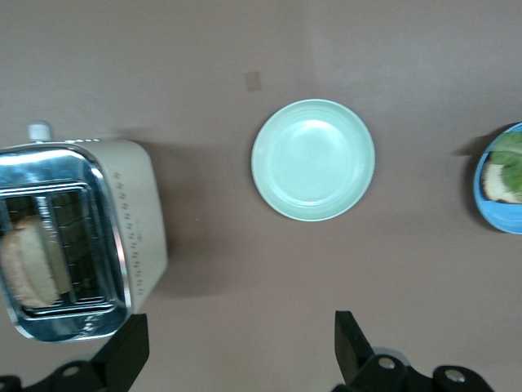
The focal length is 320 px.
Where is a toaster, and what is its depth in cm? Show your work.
Location: (84, 248)
Endpoints: (83, 140), (83, 339)
Apparent size = 339 − 140 = 199 px
Real size ≈ 25.2 cm
Distance = focal length × real size ÷ apparent size = 320 × 25.2 ÷ 199 = 40.5 cm
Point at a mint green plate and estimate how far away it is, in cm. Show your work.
Location: (314, 151)
Endpoints: (251, 160), (374, 160)
Apparent size = 374 − 251 = 123 px
Real size ≈ 20.4 cm
Distance = focal length × real size ÷ apparent size = 320 × 20.4 ÷ 123 = 53.1 cm
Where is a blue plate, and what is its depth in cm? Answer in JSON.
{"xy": [504, 216], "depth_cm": 56.1}
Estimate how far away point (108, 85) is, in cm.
50.6
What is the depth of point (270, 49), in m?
0.50
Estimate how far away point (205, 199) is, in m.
0.55
